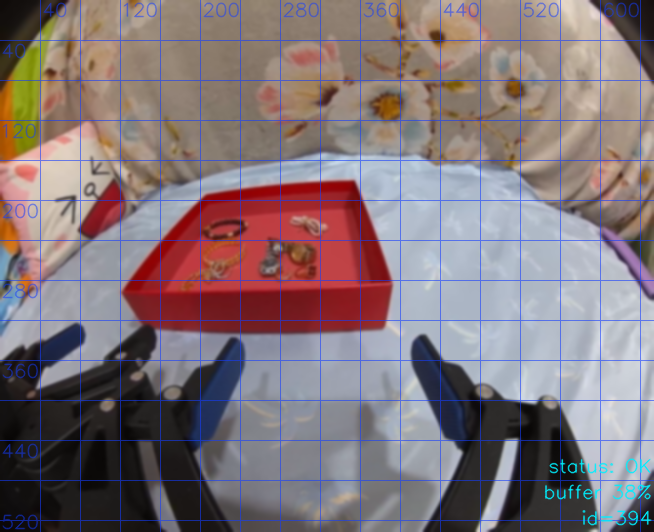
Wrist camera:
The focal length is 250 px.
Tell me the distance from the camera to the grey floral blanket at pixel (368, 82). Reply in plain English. The scene depth at the grey floral blanket at pixel (368, 82) is 38.4 cm.
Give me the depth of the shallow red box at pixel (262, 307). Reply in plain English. The camera sees the shallow red box at pixel (262, 307) at a depth of 18.7 cm.
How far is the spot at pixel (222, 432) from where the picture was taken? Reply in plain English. Relative to the camera, the spot at pixel (222, 432) sits at a depth of 13.7 cm.
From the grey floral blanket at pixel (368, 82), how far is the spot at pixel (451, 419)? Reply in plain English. The actual distance between the grey floral blanket at pixel (368, 82) and the spot at pixel (451, 419) is close to 52.9 cm.
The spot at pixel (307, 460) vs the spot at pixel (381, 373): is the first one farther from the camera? No
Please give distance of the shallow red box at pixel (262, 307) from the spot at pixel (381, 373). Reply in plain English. Measured point to point, the shallow red box at pixel (262, 307) and the spot at pixel (381, 373) are 10.2 cm apart.
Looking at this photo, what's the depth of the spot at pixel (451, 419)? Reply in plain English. The photo places the spot at pixel (451, 419) at a depth of 6.8 cm.
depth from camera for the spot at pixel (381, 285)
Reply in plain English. Looking through the camera, the spot at pixel (381, 285) is about 17.7 cm away.
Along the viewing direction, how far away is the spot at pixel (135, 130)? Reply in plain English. The spot at pixel (135, 130) has a depth from the camera of 40.7 cm.
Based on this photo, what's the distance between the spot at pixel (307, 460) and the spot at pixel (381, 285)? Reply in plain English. The distance of the spot at pixel (307, 460) from the spot at pixel (381, 285) is about 12.9 cm.
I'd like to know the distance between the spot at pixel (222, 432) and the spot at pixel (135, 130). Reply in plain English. A string stretched from the spot at pixel (222, 432) to the spot at pixel (135, 130) would measure 67.1 cm.
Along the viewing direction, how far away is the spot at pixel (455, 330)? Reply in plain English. Judging by eye, the spot at pixel (455, 330) is 20.1 cm from the camera.
